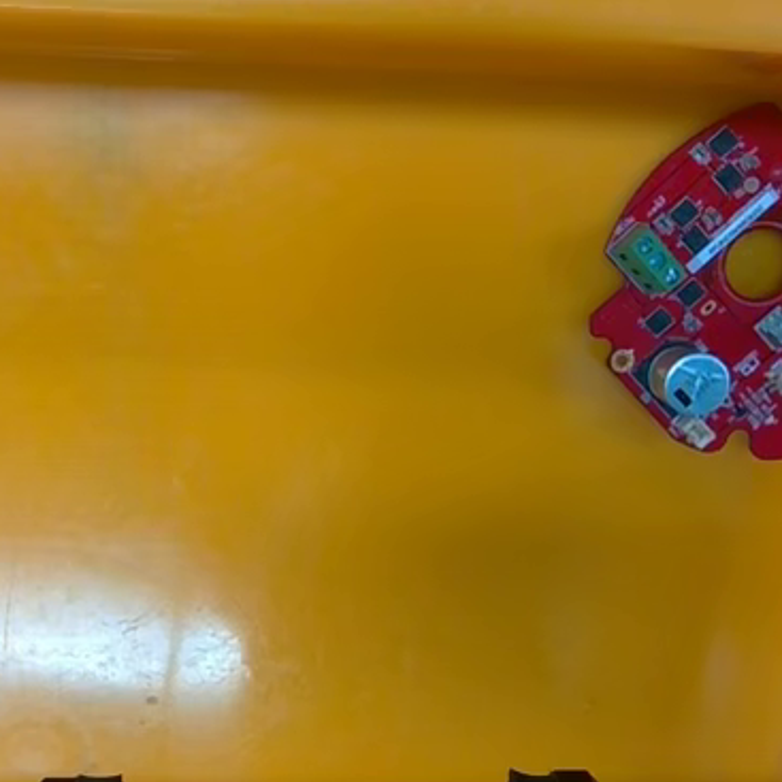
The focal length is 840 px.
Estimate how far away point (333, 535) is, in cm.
24.8
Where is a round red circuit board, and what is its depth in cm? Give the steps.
Position in the image: (740, 286)
Edge pixels: (722, 120), (722, 444)
Size in pixels = 444 - 120 = 324 px
Actual size ≈ 8.4 cm
Depth = focal length * actual size / size in pixels = 840 * 8.4 / 324 = 21.8 cm
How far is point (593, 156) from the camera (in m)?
0.212
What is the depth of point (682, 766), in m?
0.284
